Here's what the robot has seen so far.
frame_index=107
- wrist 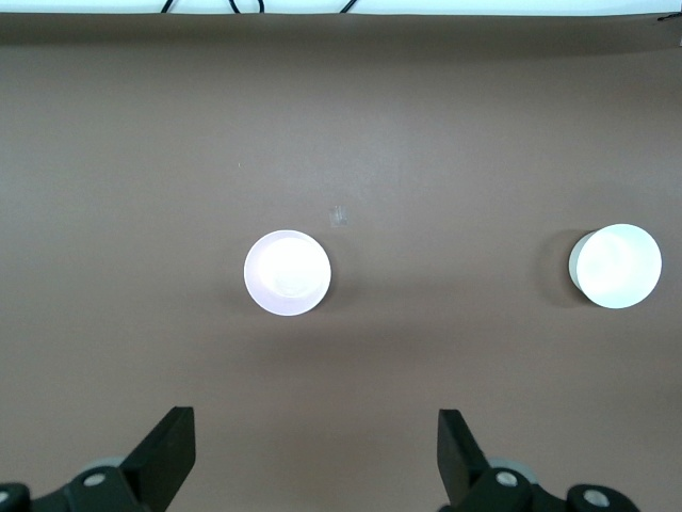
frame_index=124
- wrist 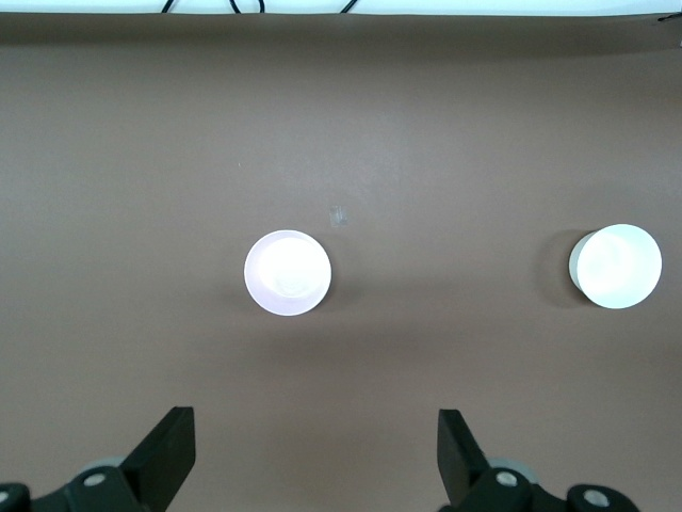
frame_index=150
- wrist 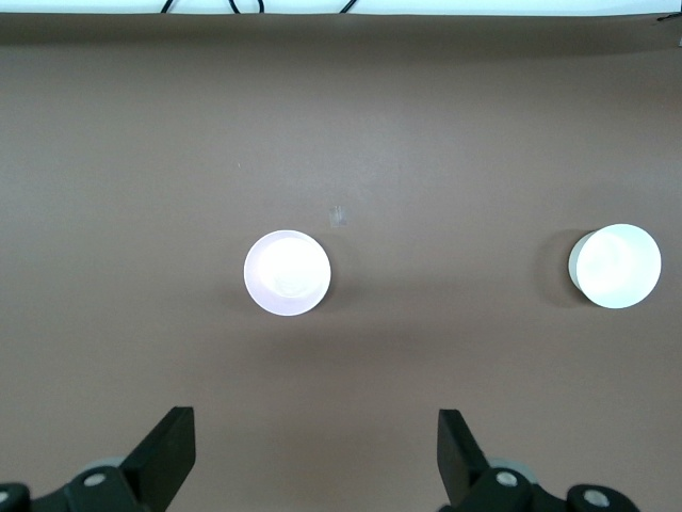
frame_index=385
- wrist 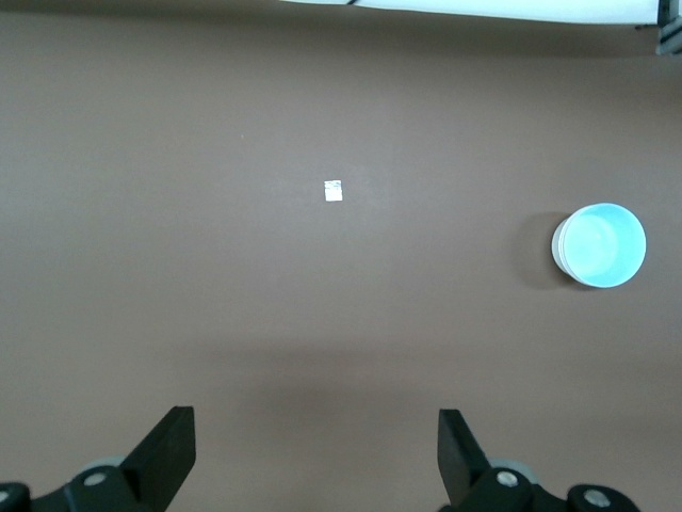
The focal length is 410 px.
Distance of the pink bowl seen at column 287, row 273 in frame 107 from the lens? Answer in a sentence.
It's about 60.7 centimetres away.
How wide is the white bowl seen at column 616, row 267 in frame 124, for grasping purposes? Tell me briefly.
Probably around 12.0 centimetres.
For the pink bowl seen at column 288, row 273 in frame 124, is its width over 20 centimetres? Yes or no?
No
